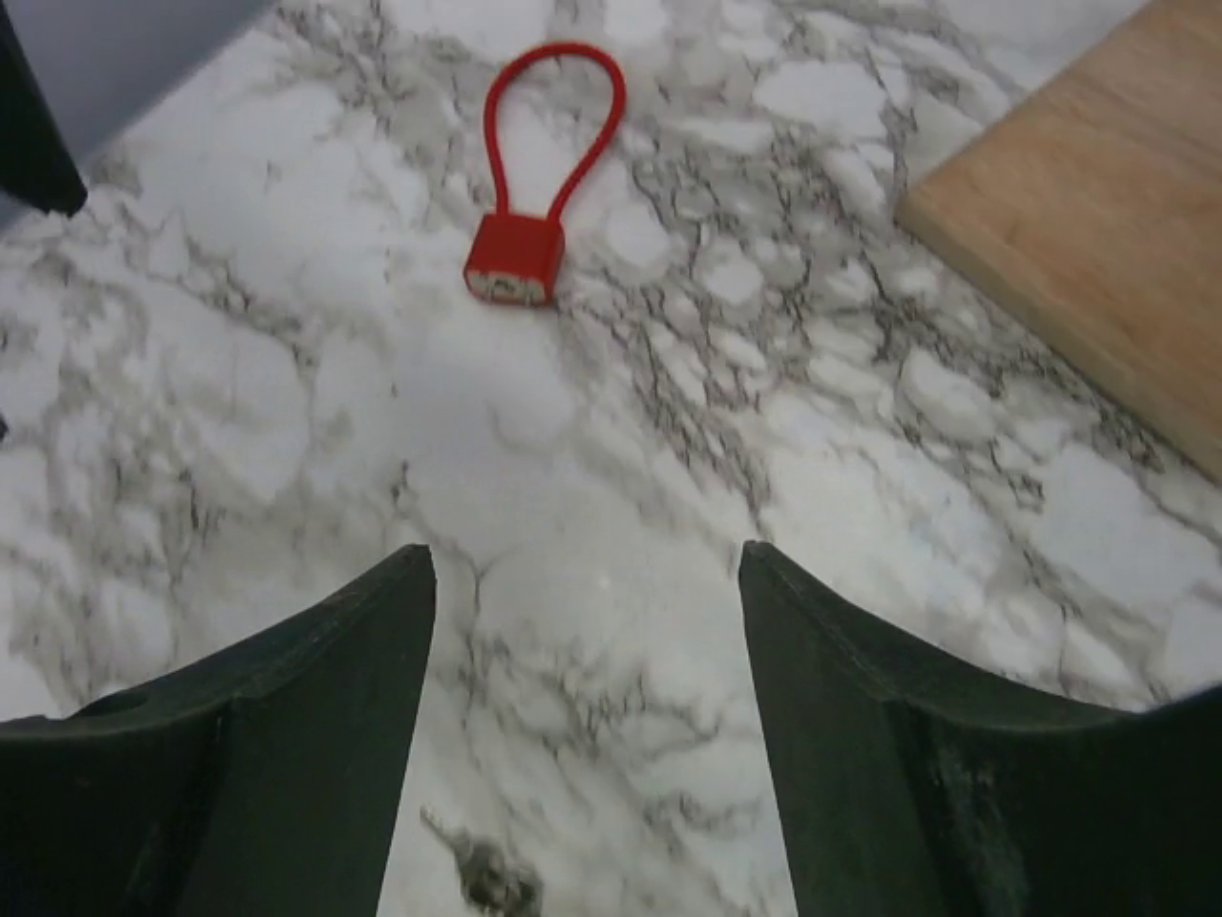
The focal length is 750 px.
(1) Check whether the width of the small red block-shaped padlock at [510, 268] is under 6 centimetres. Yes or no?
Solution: Yes
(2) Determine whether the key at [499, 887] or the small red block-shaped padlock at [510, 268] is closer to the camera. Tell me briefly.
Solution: That would be the key.
